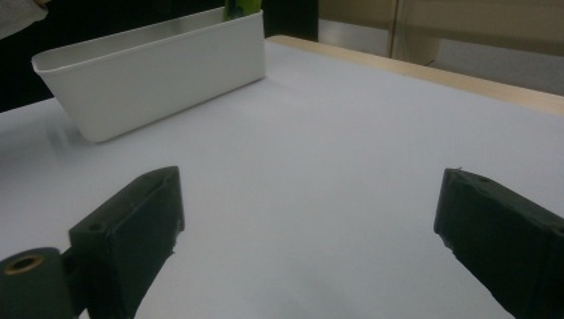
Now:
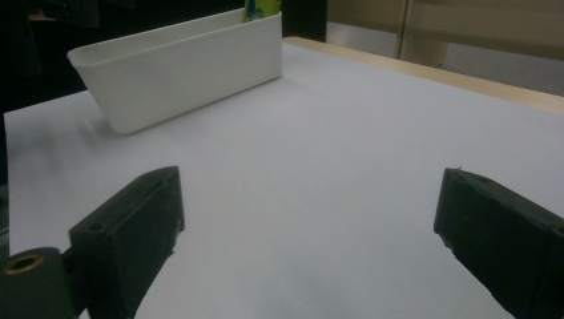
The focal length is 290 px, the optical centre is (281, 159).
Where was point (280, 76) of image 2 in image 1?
[264, 77]
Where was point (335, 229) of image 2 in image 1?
[315, 246]
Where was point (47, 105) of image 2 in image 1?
[18, 112]
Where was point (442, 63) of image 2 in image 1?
[434, 59]
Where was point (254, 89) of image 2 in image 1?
[236, 92]
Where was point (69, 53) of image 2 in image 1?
[34, 58]
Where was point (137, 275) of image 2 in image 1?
on the gripper
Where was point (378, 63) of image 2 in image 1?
[366, 61]
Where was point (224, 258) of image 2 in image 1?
[193, 281]
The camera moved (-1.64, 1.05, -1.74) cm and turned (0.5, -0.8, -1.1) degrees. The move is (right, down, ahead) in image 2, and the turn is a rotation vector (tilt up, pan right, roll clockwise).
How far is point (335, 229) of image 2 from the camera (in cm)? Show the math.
Same point in image 1: (315, 246)
Lens distortion: small
With the camera's turn undone = (315, 246) rotated by (-0.5, 0.8, 1.1) degrees = (317, 250)
Disparity in y = 250 − 229 = 21 px
Pixels from centre = 250 − 159 = 91 px
Depth = (focal length × move down − pixels from centre × move ahead) / disparity = (290 × 1.05 − 91 × (-1.74)) / 21 = (304.5 − (-158.34)) / 21 = 462.84 / 21 = 22.0 cm
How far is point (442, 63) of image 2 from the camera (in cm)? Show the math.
Same point in image 1: (434, 59)
Lens distortion: small
With the camera's turn undone = (434, 59) rotated by (-0.5, 0.8, 1.1) degrees = (441, 64)
Disparity in x = 441 − 442 = -1 px, too small to triangulate
Depth by eye ≈ 209.5 cm
